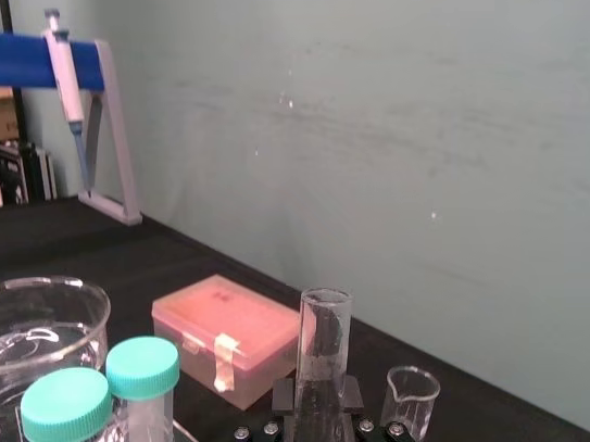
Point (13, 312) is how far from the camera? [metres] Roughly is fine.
0.26m
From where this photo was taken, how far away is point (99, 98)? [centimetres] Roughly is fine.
68cm
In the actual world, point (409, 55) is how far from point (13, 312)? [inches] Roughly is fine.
25in
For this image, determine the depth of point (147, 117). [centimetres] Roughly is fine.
117cm
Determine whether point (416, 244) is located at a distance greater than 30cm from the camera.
Yes
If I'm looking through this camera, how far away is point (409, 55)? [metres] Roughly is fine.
0.68m
